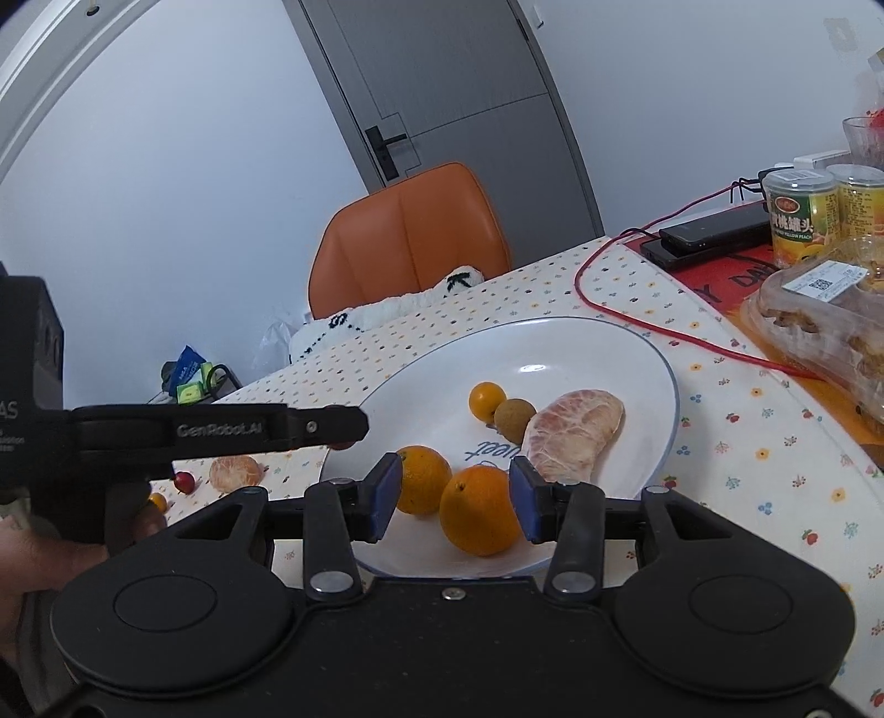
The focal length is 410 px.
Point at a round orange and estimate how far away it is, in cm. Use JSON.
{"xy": [486, 395], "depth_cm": 25.8}
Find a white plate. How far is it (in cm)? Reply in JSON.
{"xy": [538, 360], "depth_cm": 28.3}
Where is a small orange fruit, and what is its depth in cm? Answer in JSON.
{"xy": [477, 517], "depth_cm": 15.0}
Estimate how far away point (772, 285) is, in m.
0.194
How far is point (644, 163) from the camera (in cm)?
106.9
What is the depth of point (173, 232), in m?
1.498
